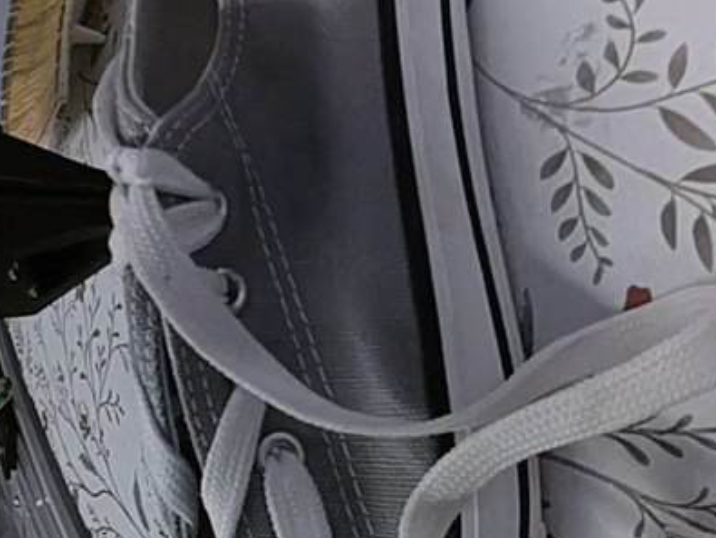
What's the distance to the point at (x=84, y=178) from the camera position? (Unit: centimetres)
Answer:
19.0
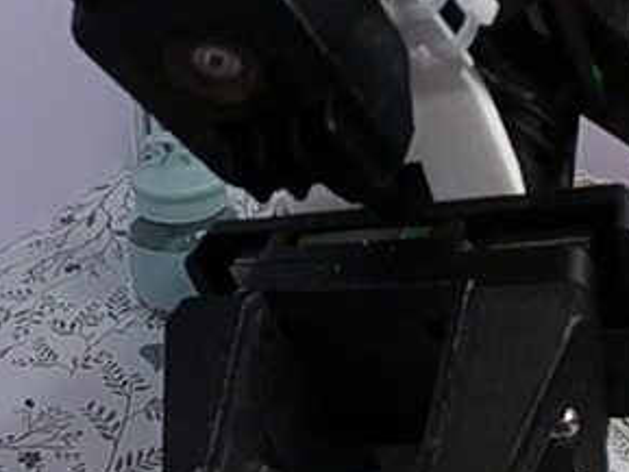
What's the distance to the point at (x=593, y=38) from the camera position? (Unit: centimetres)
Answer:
19.5
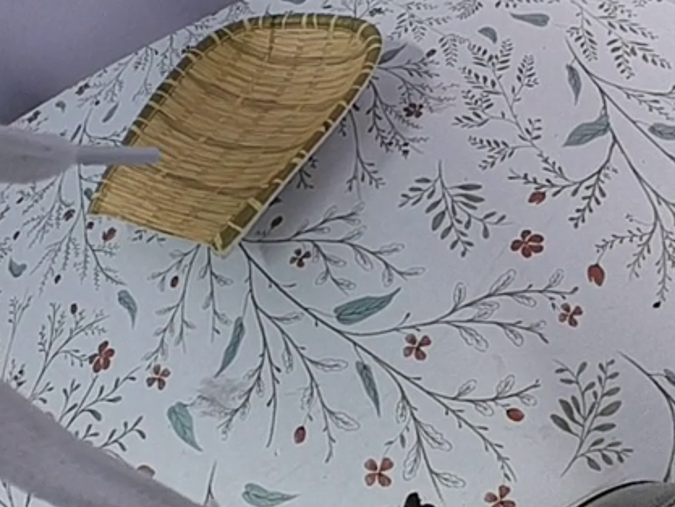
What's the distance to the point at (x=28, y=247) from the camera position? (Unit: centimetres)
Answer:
38.5
